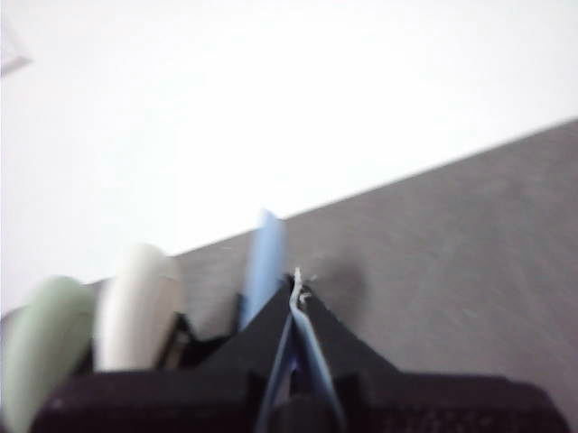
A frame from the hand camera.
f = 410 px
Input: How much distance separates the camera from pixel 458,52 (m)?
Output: ~0.712 metres.
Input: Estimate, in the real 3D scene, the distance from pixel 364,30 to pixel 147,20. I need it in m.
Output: ~0.375 metres.
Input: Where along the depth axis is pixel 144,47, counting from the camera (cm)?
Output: ~73.0 centimetres.
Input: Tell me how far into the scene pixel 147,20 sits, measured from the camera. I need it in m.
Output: ~0.710 metres.
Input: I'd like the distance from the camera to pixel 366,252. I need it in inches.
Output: ~24.6 inches.
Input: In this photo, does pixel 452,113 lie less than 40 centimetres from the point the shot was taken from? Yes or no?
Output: No.
